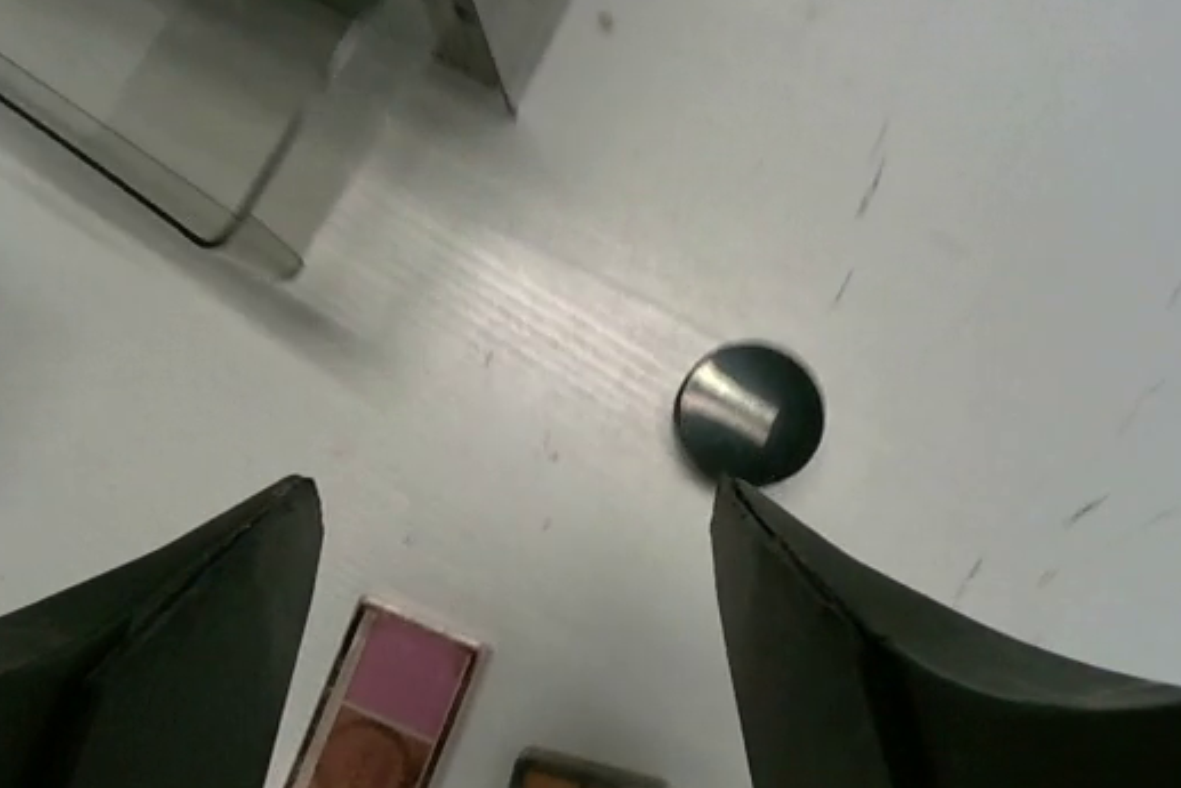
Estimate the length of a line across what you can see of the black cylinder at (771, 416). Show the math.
Real size ≈ 4.8 cm
Opposite edges: (677, 400), (824, 425)
Size in pixels = √((824 − 677)² + (425 − 400)²) = 149 px
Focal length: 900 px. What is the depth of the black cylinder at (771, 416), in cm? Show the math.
Distance from the camera = focal length × real size ÷ size in pixels = 900 × 4.8 ÷ 149 = 29.0 cm
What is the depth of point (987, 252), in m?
0.303
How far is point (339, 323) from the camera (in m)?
0.321
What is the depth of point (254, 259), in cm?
23.5
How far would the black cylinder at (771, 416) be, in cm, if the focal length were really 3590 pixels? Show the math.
Distance from the camera = focal length × real size ÷ size in pixels = 3590 × 4.8 ÷ 149 = 115.7 cm
